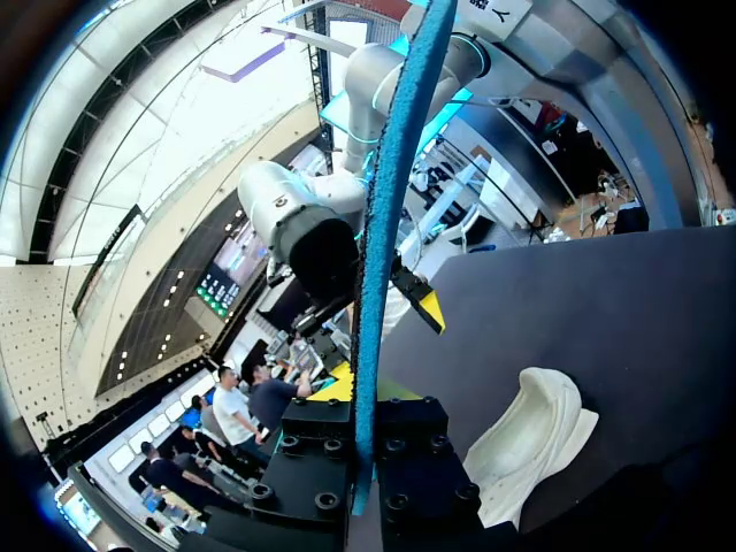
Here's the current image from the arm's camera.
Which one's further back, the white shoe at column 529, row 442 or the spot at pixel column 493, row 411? spot at pixel column 493, row 411
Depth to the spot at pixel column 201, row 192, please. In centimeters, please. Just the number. 434.3
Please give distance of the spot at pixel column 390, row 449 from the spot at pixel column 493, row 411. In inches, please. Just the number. 13.8
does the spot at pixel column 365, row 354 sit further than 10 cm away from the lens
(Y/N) N
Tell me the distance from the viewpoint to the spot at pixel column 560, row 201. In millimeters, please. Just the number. 1490
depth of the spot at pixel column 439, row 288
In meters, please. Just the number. 0.899
